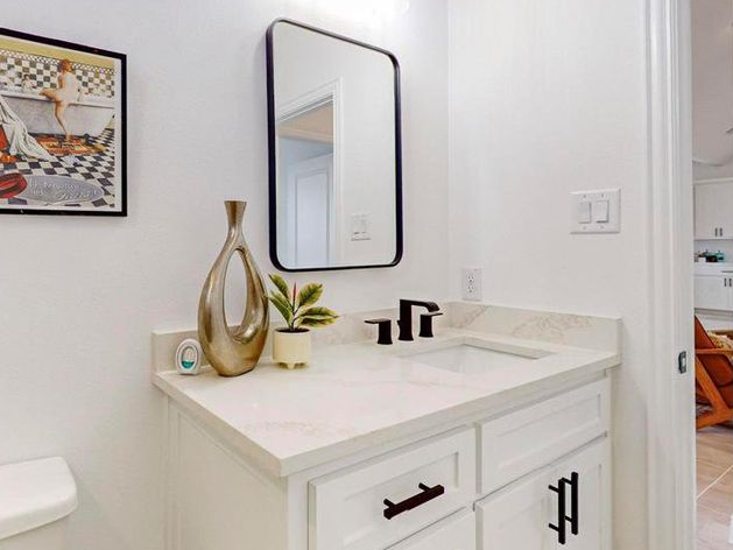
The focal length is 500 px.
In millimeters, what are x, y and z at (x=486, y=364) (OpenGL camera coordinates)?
(360, -267, -1563)

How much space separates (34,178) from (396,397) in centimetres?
85

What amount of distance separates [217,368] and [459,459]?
542 millimetres

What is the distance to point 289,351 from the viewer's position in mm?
1211

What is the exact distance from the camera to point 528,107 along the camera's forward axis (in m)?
1.57

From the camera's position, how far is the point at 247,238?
51.2 inches

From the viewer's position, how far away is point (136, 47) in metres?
1.10

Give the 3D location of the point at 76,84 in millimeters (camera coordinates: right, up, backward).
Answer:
(-620, 407, -1011)

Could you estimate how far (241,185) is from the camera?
1.27m

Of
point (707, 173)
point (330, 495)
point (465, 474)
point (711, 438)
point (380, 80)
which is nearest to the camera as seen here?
point (330, 495)

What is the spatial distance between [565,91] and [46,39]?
4.44 feet

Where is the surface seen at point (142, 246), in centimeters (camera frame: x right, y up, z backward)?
(-52, 7, -112)

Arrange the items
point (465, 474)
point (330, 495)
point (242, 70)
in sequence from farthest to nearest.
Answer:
point (242, 70) → point (465, 474) → point (330, 495)

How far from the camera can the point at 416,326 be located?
1.68m

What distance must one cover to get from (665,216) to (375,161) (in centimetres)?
80

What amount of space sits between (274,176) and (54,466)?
2.66 feet

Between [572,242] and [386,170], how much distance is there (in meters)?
0.59

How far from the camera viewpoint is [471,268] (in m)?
1.74

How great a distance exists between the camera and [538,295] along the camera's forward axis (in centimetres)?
158

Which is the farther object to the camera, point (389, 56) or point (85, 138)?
point (389, 56)

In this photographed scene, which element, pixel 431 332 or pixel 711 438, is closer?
pixel 431 332

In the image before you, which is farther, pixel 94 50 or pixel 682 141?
pixel 682 141

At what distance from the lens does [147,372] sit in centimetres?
114
